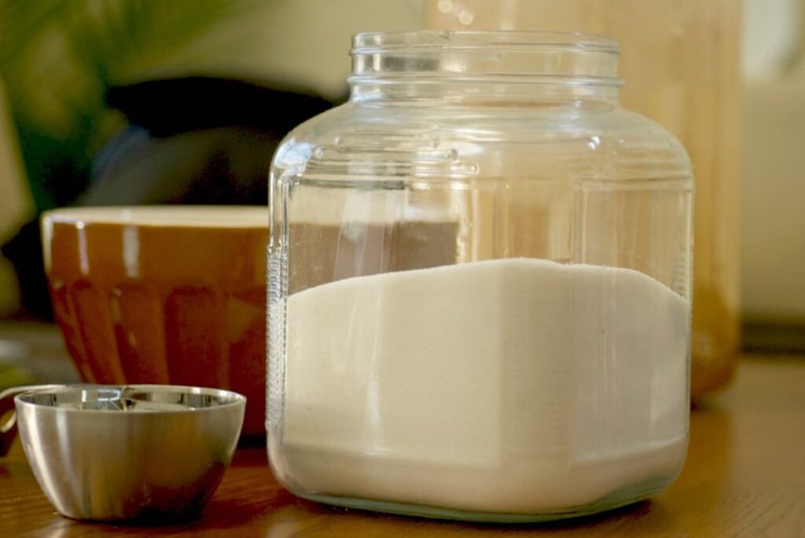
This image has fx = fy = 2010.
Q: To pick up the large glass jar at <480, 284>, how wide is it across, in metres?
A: The large glass jar at <480, 284>: about 0.176 meters.
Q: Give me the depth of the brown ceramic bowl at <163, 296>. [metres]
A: Around 0.992 meters.
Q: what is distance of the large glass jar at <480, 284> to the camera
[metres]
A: Roughly 0.807 meters from the viewpoint.
